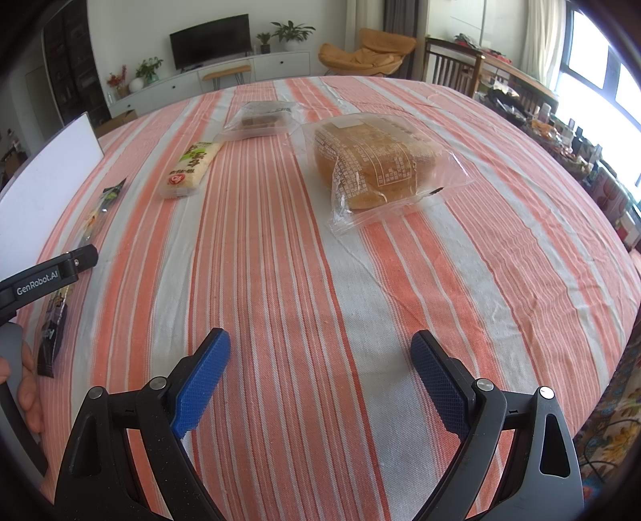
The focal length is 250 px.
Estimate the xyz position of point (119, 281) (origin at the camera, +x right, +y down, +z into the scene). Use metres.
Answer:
(-0.144, 0.012, 0.138)

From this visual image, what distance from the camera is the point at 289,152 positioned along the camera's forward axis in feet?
0.73

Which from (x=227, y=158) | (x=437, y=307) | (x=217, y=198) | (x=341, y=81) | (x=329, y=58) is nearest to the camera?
(x=437, y=307)

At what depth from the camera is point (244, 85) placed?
1.423ft

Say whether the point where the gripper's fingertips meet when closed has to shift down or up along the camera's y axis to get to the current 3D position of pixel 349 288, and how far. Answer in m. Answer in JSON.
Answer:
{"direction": "up", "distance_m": 0.024}

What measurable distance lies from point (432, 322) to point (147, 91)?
3.14m

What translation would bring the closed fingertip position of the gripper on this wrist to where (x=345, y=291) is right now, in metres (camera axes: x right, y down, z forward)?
(0.014, -0.022, 0.004)

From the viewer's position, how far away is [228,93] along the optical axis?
40.4 cm

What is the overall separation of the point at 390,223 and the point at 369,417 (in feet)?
0.40

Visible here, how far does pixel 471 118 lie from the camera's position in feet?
1.09

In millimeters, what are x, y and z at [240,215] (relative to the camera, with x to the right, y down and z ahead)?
(-55, -36, 170)

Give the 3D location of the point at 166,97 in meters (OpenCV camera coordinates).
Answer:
(-1.639, -1.817, 1.844)

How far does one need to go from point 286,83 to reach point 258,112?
282 mm

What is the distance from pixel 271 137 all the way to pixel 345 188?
0.543 feet

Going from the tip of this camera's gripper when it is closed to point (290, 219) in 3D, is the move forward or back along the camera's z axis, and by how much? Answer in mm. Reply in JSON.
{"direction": "forward", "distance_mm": 37}

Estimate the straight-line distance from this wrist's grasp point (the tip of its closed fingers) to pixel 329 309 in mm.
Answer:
15

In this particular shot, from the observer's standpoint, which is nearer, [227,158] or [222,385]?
[222,385]

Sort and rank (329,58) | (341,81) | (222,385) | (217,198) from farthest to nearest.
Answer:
(329,58) → (341,81) → (217,198) → (222,385)

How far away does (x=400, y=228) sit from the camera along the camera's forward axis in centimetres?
16.0

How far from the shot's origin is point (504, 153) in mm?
253

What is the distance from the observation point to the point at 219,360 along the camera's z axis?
97mm

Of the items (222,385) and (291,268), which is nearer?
(222,385)

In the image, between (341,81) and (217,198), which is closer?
(217,198)

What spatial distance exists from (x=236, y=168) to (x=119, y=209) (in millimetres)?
132

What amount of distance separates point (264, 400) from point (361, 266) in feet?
0.29

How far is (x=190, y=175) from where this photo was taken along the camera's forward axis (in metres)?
0.18

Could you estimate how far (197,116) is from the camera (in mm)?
323
